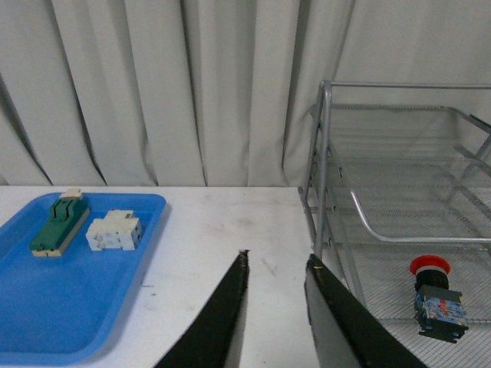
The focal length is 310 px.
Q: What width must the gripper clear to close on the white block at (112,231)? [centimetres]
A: 8.4 cm
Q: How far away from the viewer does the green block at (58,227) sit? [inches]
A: 20.2 in
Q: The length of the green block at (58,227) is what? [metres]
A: 0.126 m
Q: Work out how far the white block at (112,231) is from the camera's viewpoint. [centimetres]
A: 49.4 cm
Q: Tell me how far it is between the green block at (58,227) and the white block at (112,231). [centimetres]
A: 10.2 cm
